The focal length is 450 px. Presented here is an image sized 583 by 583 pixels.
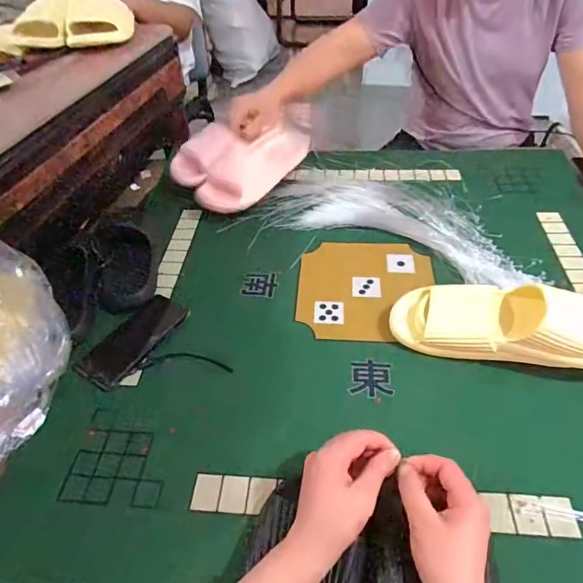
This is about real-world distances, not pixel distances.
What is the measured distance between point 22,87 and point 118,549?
0.695 m

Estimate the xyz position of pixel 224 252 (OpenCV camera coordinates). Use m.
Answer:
(-0.116, -0.067, 0.775)

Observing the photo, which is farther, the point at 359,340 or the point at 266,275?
the point at 266,275

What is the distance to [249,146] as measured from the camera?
852 millimetres

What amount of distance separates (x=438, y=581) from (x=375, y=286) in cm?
42.8

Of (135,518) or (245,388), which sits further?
(245,388)

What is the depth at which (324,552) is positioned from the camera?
37.6 cm

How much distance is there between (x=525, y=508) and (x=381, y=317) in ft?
0.973

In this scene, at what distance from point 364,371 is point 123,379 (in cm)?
32.6

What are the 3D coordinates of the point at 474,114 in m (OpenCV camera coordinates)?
(0.467, -0.453, 1.147)

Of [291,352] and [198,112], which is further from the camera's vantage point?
[198,112]

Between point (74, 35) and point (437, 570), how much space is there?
972 millimetres

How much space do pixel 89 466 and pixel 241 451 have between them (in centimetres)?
18.0

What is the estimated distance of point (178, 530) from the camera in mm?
477

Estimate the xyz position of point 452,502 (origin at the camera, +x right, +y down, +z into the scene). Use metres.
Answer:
(0.142, 0.186, 0.396)

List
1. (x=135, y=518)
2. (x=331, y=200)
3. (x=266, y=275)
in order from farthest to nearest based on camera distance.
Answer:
(x=331, y=200)
(x=266, y=275)
(x=135, y=518)

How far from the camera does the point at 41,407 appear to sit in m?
0.582

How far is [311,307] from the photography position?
69.2cm

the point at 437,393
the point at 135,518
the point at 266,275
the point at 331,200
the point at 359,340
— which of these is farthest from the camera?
the point at 331,200

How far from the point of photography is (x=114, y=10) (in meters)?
0.897

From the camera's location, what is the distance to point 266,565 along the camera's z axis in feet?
1.223

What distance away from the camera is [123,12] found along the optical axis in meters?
0.905

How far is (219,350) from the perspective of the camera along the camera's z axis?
0.625m
